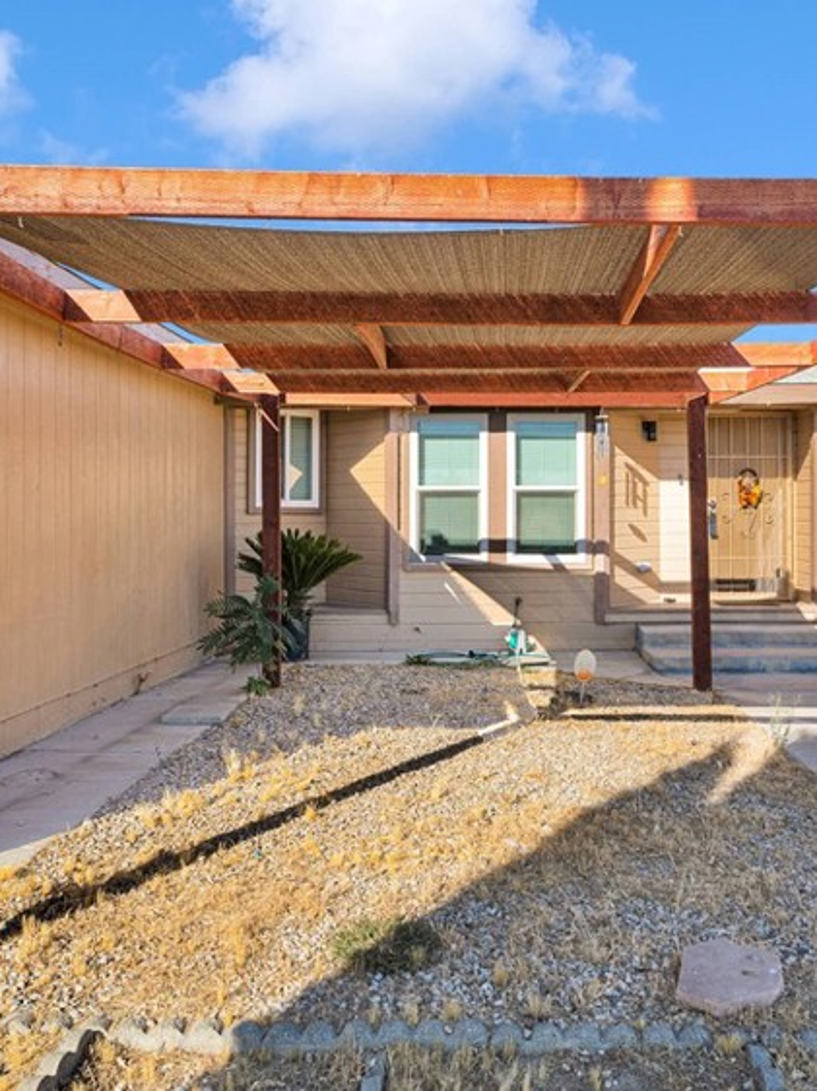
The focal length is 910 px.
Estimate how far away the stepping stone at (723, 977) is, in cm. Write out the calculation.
Edges: (676, 981), (784, 981)
Physical size ~ 33.7 cm
Apparent size = 784 - 676 = 108 px
Distance from the camera = focal length * physical size / apparent size = 910 * 33.7 / 108 = 284.0 cm
